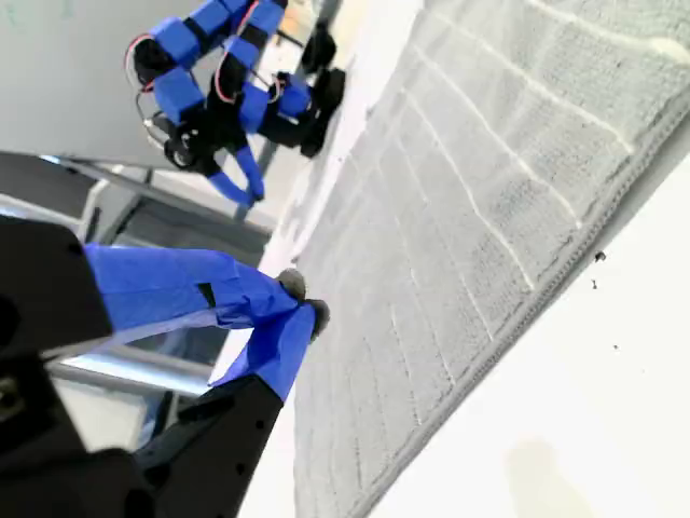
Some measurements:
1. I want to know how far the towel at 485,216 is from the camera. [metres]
0.214 metres
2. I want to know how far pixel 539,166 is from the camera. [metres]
0.191 metres
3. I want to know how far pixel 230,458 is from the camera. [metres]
0.087 metres
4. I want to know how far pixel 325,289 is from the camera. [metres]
0.393 metres
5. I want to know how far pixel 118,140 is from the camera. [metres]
1.038 metres
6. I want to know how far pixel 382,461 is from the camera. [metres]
0.223 metres
